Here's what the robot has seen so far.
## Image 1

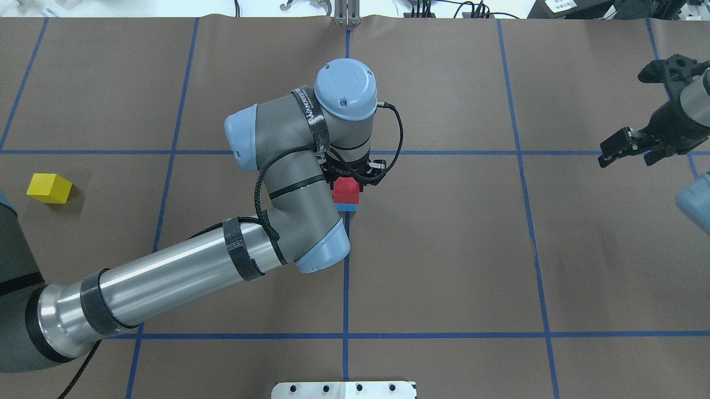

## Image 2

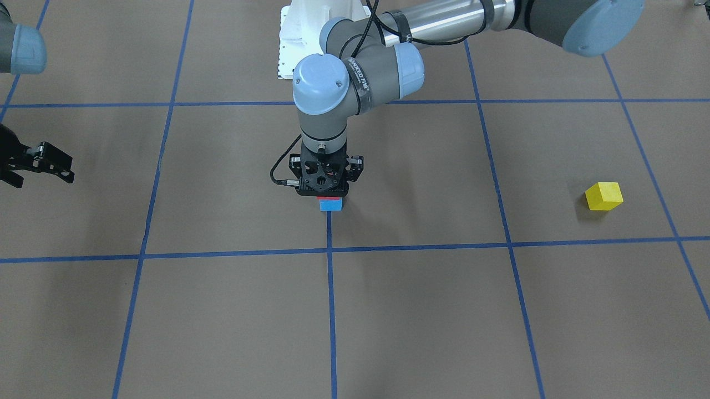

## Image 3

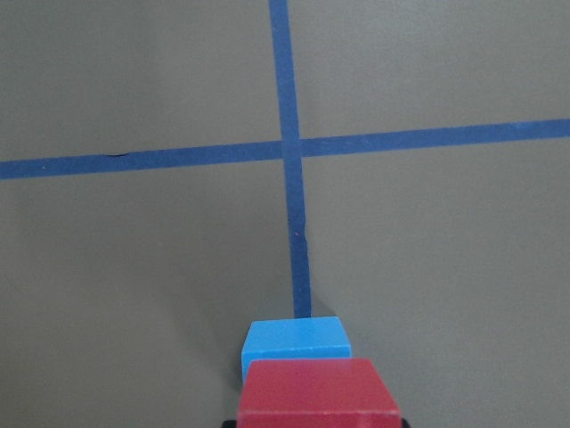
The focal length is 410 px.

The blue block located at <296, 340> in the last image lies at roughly 19.0 cm from the camera.
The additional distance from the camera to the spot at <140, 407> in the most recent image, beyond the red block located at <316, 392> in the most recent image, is 9.1 cm.
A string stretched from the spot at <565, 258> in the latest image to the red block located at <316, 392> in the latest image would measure 17.1 cm.
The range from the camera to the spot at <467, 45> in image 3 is 22.2 cm.
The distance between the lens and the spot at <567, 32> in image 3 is 22.2 cm.
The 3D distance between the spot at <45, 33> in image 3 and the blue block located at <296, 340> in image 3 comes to 21.0 cm.
